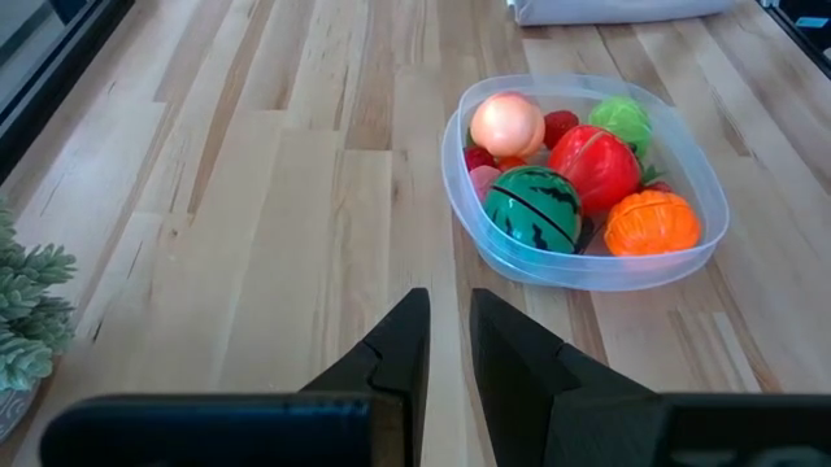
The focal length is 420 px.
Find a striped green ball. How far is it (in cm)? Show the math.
Location: (535, 206)
Edges: (487, 194), (580, 217)
Apparent span = √((580 - 487)² + (217 - 194)²) = 96 px
True span ≈ 5.6 cm
Depth = focal length · true span / apparent span = 420 · 5.6 / 96 = 24.5 cm
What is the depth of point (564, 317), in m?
0.261
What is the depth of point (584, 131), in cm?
27.4
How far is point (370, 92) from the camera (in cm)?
37.3
